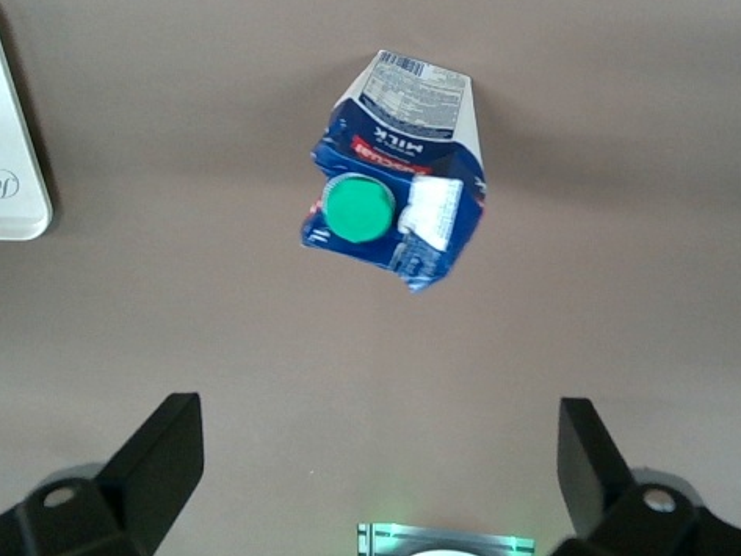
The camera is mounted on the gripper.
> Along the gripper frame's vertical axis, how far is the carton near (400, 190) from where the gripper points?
up by 4.6 centimetres
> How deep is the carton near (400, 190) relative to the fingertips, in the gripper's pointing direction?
~12.7 centimetres
